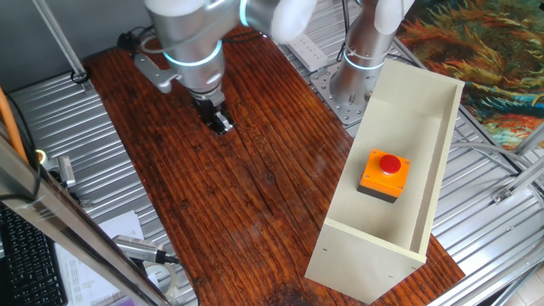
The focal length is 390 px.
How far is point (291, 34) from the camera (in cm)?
61.8
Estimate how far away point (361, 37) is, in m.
1.028
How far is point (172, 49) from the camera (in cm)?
62.7
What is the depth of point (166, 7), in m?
0.543
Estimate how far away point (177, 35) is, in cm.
59.3
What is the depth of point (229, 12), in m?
0.613
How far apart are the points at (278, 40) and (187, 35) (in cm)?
14.2
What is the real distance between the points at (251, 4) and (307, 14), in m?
0.090
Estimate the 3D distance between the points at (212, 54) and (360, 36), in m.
0.514
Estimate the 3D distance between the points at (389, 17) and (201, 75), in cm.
51.8
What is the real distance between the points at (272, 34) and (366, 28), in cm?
46.8
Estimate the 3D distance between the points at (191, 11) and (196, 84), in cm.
16.9
